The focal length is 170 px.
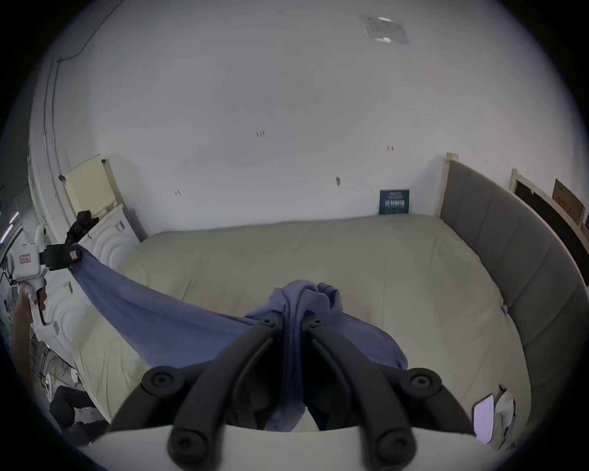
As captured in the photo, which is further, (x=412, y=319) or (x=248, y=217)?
(x=248, y=217)

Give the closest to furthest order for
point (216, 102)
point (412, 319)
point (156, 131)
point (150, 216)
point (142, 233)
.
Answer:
point (412, 319)
point (216, 102)
point (156, 131)
point (150, 216)
point (142, 233)

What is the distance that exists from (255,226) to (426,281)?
854 mm

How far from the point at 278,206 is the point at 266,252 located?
30.7cm

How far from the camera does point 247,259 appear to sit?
2.368 feet

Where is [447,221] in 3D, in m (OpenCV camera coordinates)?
(0.768, -0.070, 0.654)

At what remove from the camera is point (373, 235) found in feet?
2.34

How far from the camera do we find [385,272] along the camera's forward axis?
54.0 cm

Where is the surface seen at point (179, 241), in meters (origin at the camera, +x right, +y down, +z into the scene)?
(-0.733, 0.038, 0.951)

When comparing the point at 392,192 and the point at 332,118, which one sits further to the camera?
the point at 392,192

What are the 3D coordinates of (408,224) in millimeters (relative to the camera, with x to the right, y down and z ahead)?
(552, -55, 734)

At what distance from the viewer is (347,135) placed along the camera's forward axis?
0.70 metres

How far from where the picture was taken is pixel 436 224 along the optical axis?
683 millimetres

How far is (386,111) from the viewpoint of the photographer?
23.41 inches

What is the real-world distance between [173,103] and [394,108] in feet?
3.69

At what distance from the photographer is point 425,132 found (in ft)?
1.98

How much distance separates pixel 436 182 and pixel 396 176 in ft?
0.89

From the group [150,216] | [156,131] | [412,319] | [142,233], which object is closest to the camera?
[412,319]

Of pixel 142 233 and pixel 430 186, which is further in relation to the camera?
pixel 142 233

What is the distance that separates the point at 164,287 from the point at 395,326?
2.923ft

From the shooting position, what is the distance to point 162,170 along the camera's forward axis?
85.7 centimetres

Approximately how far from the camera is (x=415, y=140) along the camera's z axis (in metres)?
0.64

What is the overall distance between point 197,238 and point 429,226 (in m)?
1.27
